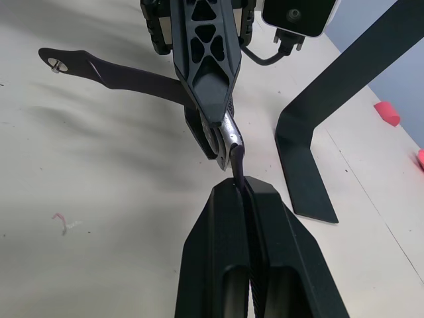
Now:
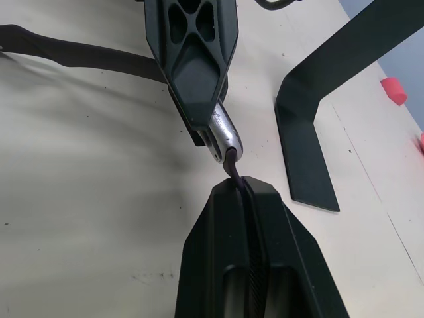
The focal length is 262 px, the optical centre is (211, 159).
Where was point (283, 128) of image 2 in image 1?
[283, 154]
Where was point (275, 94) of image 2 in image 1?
[274, 126]
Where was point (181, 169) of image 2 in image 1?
[203, 191]
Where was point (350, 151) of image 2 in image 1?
[346, 171]
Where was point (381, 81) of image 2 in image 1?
[375, 106]
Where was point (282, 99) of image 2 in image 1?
[281, 130]
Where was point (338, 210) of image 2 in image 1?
[337, 221]
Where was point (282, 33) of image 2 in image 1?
[277, 73]
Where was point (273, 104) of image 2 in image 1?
[274, 134]
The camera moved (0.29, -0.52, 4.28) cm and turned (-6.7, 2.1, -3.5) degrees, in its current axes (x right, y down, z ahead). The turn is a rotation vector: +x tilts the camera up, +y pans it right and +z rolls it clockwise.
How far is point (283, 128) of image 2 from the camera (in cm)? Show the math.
Match in image 1: (283, 154)
Lens distortion: small
Corrected for the turn = (283, 154) rotated by (6.7, -2.1, 3.5) degrees = (274, 127)
Parallax in x = 274 − 283 = -9 px, too small to triangulate
Depth by eye ≈ 21.9 cm
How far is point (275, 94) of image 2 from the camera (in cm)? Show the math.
Match in image 1: (274, 126)
Lens distortion: small
Corrected for the turn = (274, 126) rotated by (6.7, -2.1, 3.5) degrees = (268, 98)
Parallax in x = 268 − 275 = -7 px, too small to triangulate
Depth by eye ≈ 24.7 cm
